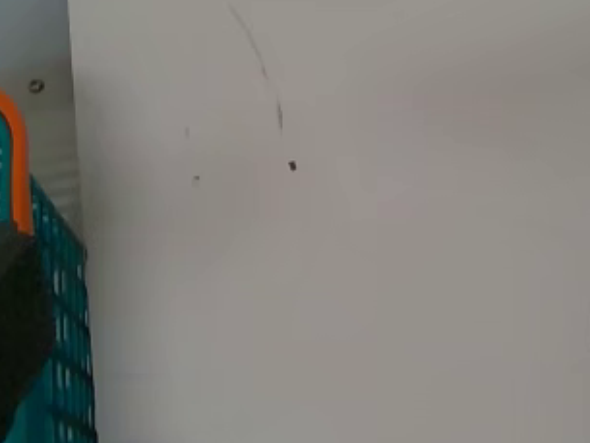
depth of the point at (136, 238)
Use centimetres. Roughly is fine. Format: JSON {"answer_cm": 45}
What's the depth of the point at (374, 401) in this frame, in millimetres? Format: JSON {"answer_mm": 401}
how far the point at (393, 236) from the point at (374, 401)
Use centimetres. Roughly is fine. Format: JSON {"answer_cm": 9}
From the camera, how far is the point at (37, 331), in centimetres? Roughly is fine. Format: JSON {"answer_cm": 12}
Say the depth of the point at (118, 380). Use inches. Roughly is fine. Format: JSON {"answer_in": 17}
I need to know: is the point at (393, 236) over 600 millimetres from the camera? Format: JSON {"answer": false}
